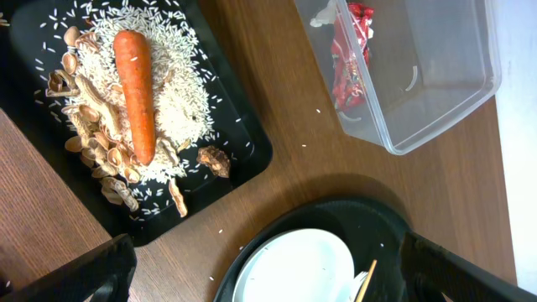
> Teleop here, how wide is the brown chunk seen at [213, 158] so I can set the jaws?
2.4 centimetres
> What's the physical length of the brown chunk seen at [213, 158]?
4.2 centimetres
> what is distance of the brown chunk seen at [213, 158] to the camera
30.7 centimetres
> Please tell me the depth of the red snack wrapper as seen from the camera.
31.5 centimetres
